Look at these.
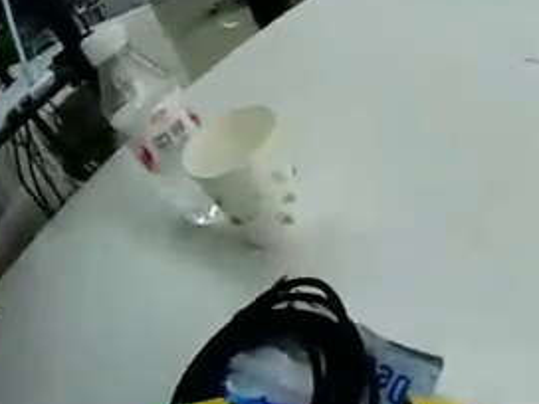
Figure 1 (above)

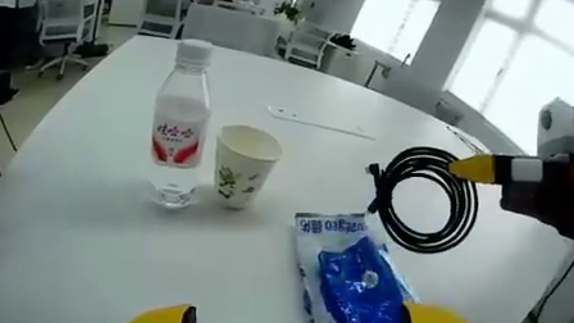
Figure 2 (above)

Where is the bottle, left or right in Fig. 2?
left
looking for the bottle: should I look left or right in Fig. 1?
left
